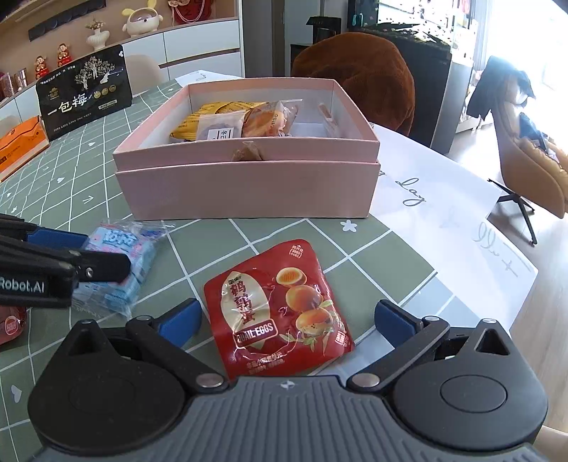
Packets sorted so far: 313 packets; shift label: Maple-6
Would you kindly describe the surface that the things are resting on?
They are on a table with a green and white covering patterned with lines like tiles.
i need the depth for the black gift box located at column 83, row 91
Approximately 15.4in.
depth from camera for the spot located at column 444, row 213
About 8.4in.
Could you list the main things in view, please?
Open box, snack packets, gripper, table, chairs, cabinets
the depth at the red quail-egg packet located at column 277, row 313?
Maybe 5.4in.
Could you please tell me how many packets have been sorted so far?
313 packets
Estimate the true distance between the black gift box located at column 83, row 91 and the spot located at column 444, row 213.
Just about 27.8in.
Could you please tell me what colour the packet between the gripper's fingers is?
The packet between the gripper's fingers is red.
